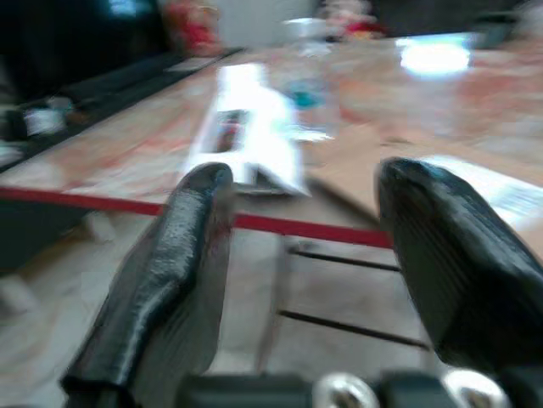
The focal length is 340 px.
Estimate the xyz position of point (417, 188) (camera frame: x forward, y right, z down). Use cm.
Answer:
(7.4, 3.2, -0.2)

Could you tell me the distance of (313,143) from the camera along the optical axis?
436 millimetres

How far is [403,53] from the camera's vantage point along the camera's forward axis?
31.93 inches

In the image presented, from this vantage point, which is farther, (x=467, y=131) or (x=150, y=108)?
(x=150, y=108)

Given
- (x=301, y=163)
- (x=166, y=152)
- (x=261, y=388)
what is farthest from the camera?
(x=166, y=152)

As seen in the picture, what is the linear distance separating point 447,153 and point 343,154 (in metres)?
0.11

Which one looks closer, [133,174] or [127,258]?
[127,258]

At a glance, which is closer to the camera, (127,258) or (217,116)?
(127,258)

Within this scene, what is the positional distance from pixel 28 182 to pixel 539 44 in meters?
1.03

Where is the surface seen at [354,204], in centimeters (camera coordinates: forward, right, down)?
(31.5, 7.9, 0.6)

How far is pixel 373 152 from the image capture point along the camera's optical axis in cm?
37.3

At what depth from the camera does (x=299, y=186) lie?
34.4 cm

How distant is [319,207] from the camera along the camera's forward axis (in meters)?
0.32

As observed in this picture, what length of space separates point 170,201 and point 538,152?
40.6cm

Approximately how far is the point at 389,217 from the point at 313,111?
352mm

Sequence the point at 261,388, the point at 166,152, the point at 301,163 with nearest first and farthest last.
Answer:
the point at 261,388 → the point at 301,163 → the point at 166,152

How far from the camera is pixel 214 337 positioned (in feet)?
0.24

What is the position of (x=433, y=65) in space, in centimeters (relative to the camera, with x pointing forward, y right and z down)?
(68.8, 33.4, -26.5)

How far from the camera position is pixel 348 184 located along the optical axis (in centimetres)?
31.6

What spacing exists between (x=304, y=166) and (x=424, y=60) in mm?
523

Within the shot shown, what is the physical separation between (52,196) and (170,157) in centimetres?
15.7

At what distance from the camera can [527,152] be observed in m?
0.35

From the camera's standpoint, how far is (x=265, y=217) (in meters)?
0.32
